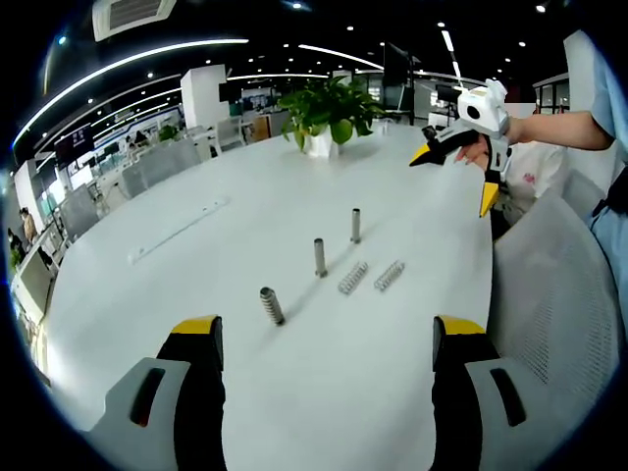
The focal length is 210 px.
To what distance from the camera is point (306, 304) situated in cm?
24.3

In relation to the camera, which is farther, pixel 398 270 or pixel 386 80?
pixel 386 80

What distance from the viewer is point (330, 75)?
16.907 ft

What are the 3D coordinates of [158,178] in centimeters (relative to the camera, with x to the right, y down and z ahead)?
(-81.2, -25.5, 75.8)

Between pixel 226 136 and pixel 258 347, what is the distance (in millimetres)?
3407

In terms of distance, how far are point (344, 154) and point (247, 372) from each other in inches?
29.44

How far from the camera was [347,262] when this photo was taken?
0.297 m

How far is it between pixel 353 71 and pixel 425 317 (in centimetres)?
696.7

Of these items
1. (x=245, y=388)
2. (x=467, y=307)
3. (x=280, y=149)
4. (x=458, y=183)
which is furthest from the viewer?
(x=280, y=149)

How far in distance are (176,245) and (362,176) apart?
50.4 centimetres

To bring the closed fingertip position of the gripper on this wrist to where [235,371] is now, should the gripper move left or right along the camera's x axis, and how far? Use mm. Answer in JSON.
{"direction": "left", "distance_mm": 97}

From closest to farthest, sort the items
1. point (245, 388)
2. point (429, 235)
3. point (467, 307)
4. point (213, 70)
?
point (245, 388) < point (467, 307) < point (429, 235) < point (213, 70)

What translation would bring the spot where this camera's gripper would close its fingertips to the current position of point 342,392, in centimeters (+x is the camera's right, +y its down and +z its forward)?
(1.5, 9.6, 3.7)

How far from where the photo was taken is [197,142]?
7.594 ft

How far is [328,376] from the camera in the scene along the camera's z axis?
16.8 cm

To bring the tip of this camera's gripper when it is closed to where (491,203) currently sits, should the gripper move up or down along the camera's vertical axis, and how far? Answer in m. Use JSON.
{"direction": "up", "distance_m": 0.093}

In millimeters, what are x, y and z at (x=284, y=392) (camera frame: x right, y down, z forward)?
(-39, 158, 153)

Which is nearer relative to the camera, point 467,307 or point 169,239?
point 467,307

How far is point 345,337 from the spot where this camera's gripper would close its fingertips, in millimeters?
107

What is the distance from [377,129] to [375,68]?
5.647m

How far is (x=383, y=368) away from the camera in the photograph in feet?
0.553

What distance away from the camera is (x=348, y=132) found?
2.026 ft

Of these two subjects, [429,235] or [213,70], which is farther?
[213,70]

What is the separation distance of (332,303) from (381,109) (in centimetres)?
65.3

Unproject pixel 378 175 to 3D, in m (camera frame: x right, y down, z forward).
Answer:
(0.156, -0.158, 0.569)

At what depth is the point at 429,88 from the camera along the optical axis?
175.58 inches

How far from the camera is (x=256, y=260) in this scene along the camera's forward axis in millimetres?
311
